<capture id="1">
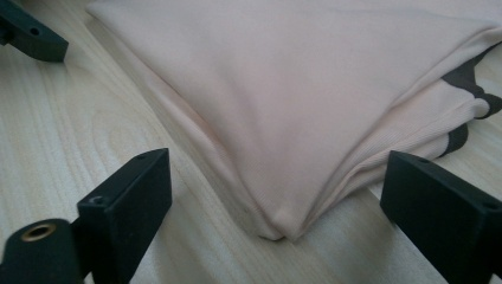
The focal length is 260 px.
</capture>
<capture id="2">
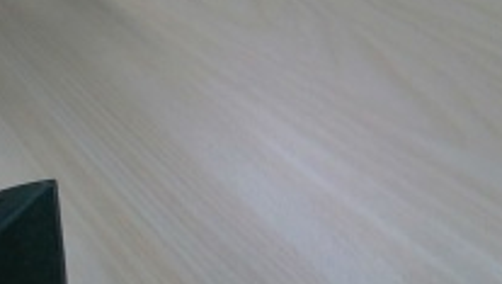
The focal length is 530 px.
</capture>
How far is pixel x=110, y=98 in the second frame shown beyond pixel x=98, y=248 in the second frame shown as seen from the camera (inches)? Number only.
1.8
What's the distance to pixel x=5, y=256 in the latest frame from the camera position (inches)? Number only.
2.9
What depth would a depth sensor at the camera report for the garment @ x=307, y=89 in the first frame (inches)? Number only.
3.9
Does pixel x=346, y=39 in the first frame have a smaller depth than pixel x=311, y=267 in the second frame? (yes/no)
yes
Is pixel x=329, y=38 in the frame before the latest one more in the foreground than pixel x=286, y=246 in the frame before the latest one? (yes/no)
no
